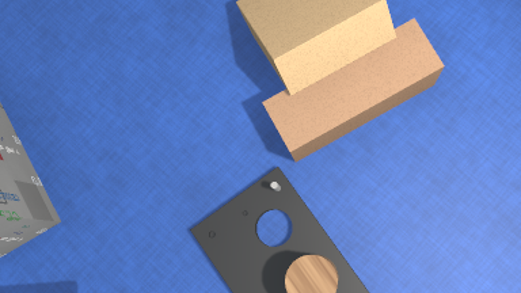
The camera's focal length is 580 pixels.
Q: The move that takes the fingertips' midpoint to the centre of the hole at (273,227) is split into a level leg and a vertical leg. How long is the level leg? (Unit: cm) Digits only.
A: 7.6
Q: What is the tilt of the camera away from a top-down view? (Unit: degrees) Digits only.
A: 13
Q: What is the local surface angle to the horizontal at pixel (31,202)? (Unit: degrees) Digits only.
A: 90
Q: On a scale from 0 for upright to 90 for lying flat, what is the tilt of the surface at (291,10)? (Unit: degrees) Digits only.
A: 54
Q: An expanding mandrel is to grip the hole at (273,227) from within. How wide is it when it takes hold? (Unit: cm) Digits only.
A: 3.1
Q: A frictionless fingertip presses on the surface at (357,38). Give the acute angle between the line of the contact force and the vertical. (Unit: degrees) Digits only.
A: 54
